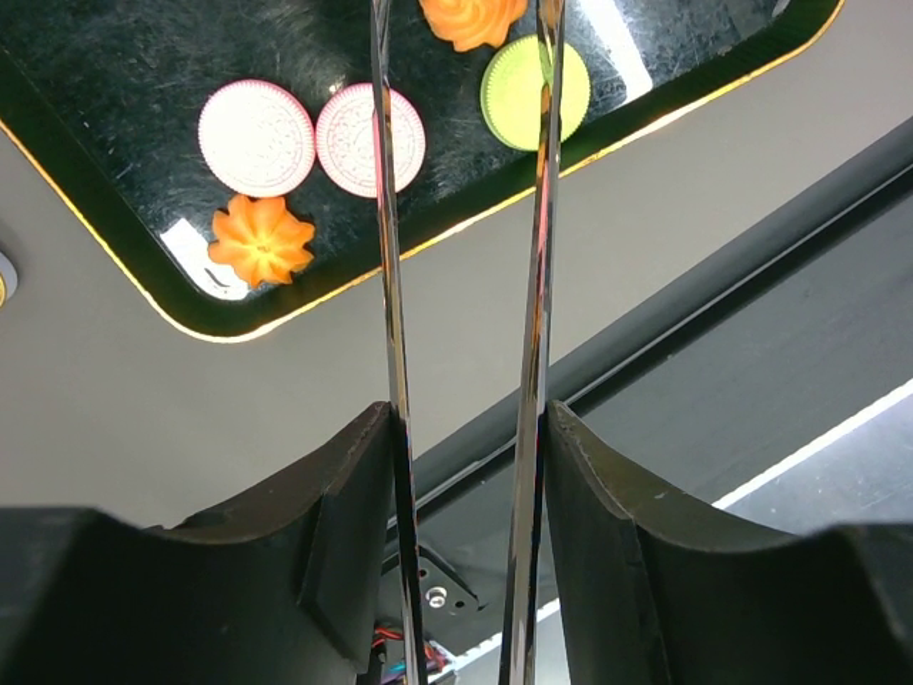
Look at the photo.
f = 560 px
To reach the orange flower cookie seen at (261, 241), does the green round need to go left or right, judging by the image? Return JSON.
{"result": "left"}
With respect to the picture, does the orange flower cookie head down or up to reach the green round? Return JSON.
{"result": "up"}
